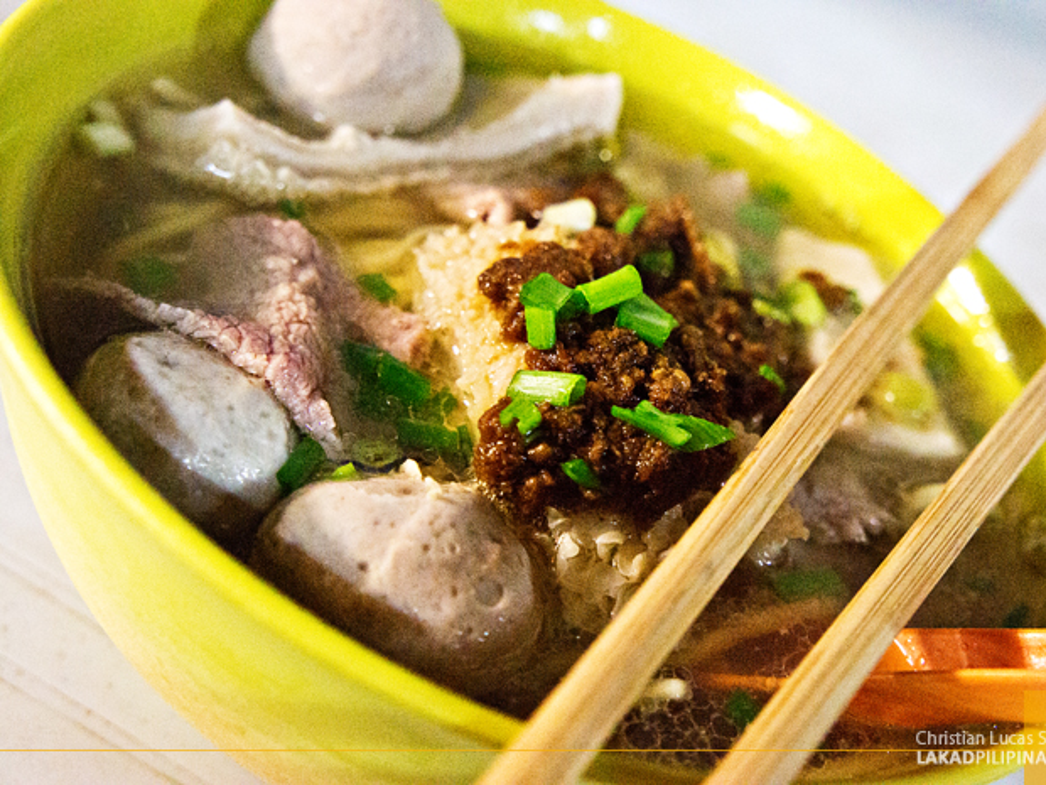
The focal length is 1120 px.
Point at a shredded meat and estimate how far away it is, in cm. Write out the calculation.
Position in the image: (630, 375)
Edges: (512, 507), (721, 277)
Apparent size = √((721 − 512)² + (507 − 277)²) = 311 px
True size ≈ 4.2 cm
Depth = focal length × true size ÷ apparent size = 1120 × 4.2 ÷ 311 = 15.1 cm
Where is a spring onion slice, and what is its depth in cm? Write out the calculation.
Position in the image: (675, 427)
Edges: (611, 409), (727, 441)
Apparent size = √((727 − 611)² + (441 − 409)²) = 120 px
True size ≈ 1.6 cm
Depth = focal length × true size ÷ apparent size = 1120 × 1.6 ÷ 120 = 14.9 cm
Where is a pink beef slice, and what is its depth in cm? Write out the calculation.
Position in the image: (275, 313)
Edges: (70, 282), (414, 363)
Apparent size = √((414 − 70)² + (363 − 282)²) = 353 px
True size ≈ 5.0 cm
Depth = focal length × true size ÷ apparent size = 1120 × 5.0 ÷ 353 = 15.9 cm
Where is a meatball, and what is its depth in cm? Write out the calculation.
Position in the image: (410, 573)
Edges: (272, 515), (539, 630)
Apparent size = √((539 − 272)² + (630 − 515)²) = 291 px
True size ≈ 3.3 cm
Depth = focal length × true size ÷ apparent size = 1120 × 3.3 ÷ 291 = 12.7 cm
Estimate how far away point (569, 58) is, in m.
0.230
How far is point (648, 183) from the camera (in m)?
0.222
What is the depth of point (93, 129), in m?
0.166
